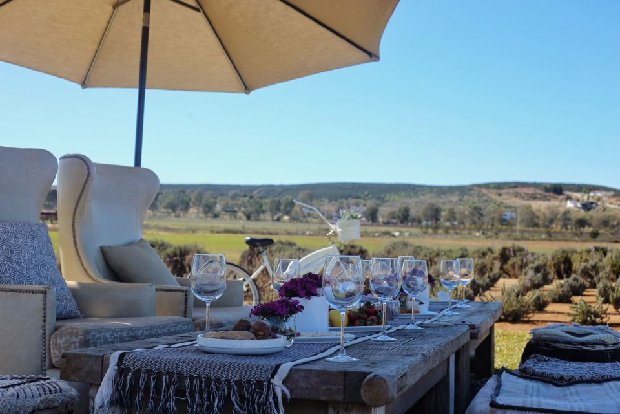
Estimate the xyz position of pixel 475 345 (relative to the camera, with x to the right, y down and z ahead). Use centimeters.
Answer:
(76, 64, 297)

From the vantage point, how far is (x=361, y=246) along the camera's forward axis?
1286 centimetres

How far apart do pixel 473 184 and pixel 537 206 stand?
3.64 metres

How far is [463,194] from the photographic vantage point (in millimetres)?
20438

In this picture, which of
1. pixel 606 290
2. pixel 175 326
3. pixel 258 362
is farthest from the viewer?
pixel 606 290

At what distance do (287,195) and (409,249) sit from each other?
8.05 m

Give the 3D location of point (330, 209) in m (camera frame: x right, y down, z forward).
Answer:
(0.63, 0.07, 19.36)

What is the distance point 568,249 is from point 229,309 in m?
10.4

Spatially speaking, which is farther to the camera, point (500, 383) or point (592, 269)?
point (592, 269)

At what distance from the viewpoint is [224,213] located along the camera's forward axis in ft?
64.7

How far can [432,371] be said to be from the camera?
2000mm

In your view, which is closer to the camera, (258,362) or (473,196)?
(258,362)

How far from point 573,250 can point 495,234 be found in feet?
16.6

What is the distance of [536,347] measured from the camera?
2.97 metres

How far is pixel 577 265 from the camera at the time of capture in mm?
10336

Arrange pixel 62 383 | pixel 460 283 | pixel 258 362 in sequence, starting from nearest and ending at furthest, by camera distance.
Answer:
pixel 258 362, pixel 62 383, pixel 460 283

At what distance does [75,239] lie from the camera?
11.4 ft

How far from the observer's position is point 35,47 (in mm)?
4480

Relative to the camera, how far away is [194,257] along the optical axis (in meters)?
1.81

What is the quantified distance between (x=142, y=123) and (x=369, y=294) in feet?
8.87

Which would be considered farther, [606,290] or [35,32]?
[606,290]

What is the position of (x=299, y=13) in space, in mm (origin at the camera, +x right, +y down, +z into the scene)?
(-63, -1205, 4004)

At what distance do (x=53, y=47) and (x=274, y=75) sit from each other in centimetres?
159
